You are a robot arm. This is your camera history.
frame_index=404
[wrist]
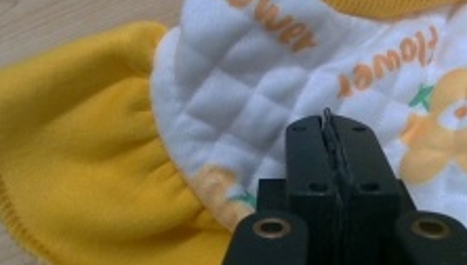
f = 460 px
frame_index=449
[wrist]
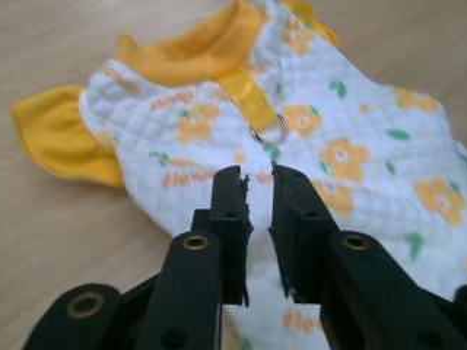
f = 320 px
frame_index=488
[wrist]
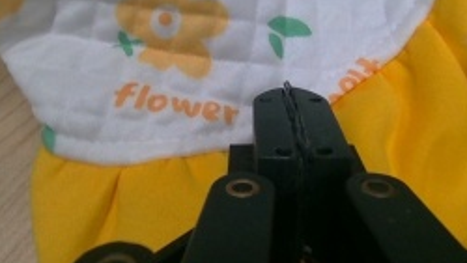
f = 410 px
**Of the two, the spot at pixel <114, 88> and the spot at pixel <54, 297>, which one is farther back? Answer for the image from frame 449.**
The spot at pixel <114, 88>.

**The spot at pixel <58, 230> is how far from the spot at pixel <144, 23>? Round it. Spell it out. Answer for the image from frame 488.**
Six centimetres.

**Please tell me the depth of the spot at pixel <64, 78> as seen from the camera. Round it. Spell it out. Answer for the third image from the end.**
Nine centimetres.

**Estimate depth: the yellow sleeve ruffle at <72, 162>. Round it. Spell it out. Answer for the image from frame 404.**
Nine centimetres.

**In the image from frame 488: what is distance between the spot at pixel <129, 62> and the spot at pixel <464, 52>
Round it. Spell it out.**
Nine centimetres.

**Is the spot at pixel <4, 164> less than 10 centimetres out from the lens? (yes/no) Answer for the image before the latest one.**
No.

